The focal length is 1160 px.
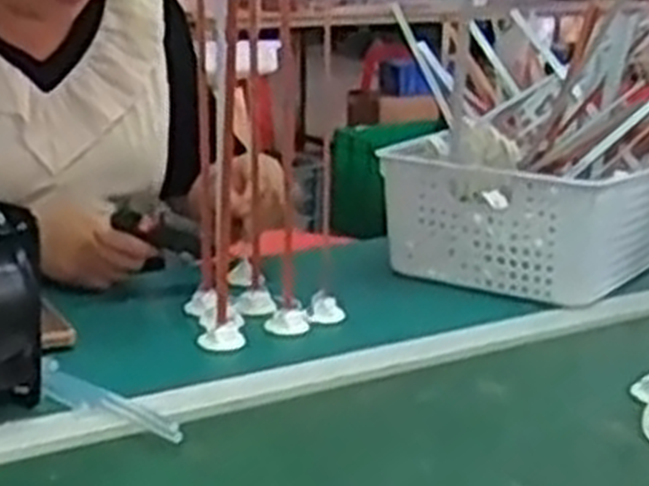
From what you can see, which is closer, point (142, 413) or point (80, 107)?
point (142, 413)

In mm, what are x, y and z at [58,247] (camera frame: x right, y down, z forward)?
(-254, 5, 1106)

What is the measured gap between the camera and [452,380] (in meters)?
0.944

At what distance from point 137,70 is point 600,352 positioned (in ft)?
2.081

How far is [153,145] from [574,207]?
51.6 centimetres

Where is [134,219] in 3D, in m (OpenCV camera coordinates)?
(-0.184, -0.023, 1.124)

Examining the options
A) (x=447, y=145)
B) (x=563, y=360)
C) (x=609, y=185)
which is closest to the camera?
(x=563, y=360)

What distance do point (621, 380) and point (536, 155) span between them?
29.9 centimetres

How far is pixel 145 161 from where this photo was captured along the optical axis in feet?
4.381

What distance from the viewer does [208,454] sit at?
2.610 ft

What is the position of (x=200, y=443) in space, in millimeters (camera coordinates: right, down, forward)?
(-87, 141, 813)

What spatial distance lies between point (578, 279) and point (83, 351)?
47.2cm

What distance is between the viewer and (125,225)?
1.126 metres

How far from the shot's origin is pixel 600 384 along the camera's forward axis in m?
0.964

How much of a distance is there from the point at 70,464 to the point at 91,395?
97 mm

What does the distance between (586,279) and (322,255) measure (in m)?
0.258

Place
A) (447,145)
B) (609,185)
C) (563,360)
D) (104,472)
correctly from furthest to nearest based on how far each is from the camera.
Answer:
(447,145) > (609,185) > (563,360) > (104,472)

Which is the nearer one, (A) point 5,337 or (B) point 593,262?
(A) point 5,337

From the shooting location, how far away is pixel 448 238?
118.9 cm

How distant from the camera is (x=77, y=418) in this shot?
83.6 centimetres

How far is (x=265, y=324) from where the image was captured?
3.406ft

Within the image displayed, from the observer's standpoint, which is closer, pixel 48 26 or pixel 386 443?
pixel 386 443

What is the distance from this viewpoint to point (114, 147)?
130.6 cm
